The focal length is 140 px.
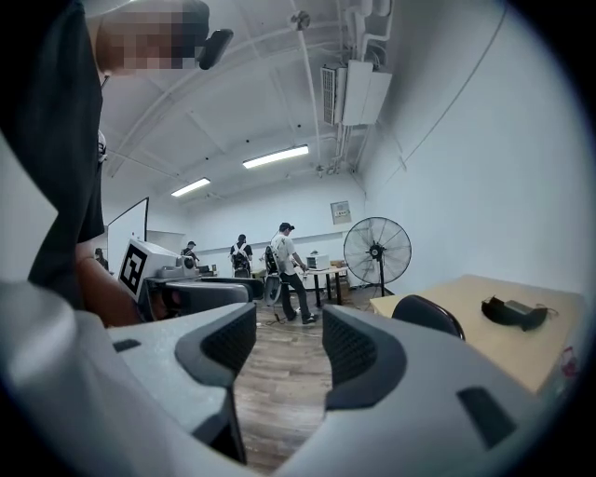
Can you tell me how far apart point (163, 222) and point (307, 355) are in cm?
502.0

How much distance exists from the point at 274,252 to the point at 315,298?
173.8 centimetres

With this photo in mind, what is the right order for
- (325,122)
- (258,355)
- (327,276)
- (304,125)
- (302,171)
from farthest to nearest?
(302,171) > (327,276) > (304,125) > (325,122) > (258,355)

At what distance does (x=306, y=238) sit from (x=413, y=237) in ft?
8.16

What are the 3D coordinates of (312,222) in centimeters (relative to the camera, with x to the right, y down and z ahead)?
(59.6, -43.0, 367.7)

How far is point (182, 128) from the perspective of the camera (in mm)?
1771

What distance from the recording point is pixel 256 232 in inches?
154.94

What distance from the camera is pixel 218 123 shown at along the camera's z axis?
1.94 metres

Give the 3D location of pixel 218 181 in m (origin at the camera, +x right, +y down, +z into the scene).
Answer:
(-2.067, -1.656, 3.650)

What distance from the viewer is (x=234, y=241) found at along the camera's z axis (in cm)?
406.7

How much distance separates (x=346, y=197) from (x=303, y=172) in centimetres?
134.2

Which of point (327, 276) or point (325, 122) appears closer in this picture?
point (325, 122)

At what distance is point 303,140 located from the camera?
2.62m

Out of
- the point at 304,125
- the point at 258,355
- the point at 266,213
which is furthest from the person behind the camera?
the point at 266,213

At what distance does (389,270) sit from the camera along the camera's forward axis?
1.40 m

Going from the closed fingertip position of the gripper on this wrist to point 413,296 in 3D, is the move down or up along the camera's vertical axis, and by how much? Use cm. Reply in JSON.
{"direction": "down", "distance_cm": 18.3}

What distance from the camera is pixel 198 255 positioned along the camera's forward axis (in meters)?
4.48

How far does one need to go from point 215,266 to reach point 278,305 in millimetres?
2653

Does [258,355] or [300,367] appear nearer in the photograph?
[300,367]

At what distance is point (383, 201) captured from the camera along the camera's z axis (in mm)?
2438

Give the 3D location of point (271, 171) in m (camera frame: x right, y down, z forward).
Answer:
(-0.500, -1.802, 3.577)

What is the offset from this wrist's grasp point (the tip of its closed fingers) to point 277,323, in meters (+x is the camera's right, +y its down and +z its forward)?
(-0.192, 1.379, 2.032)

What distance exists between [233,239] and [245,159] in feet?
7.51

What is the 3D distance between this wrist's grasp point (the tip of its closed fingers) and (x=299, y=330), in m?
2.22

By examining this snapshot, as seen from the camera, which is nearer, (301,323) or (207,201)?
(301,323)

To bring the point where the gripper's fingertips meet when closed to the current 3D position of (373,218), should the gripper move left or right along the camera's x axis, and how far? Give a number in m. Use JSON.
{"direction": "right", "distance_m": 0.985}

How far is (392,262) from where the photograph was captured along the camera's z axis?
4.525ft
